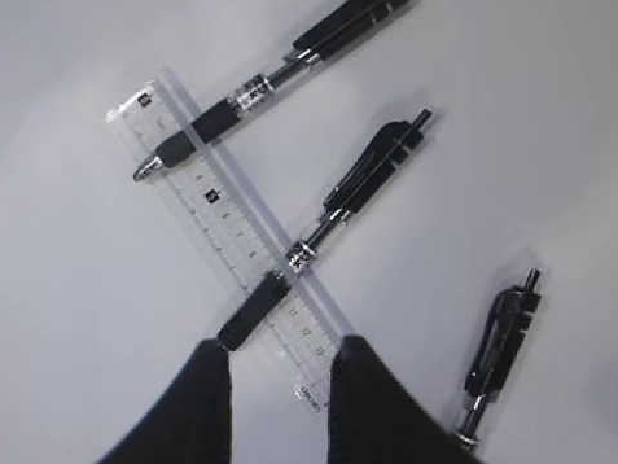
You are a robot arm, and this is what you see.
- Depth estimate for point [398, 376], please.
- 0.280 metres
- is the camera less than 0.6 metres away from point [42, 79]
- Yes
- Give an estimate of the distance between point [290, 150] and point [434, 108].
- 0.063 metres
